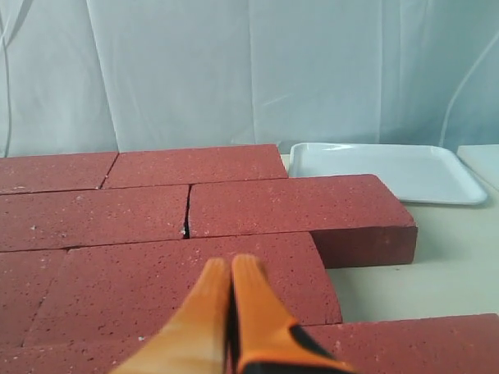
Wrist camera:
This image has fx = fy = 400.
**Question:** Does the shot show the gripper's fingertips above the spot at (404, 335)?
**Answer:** yes

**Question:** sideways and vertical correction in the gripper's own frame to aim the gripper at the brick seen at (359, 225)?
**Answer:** right: 13.2 centimeters, down: 11.8 centimeters

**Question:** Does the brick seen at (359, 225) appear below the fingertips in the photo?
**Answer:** no

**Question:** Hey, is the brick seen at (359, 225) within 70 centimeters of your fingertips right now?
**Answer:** yes

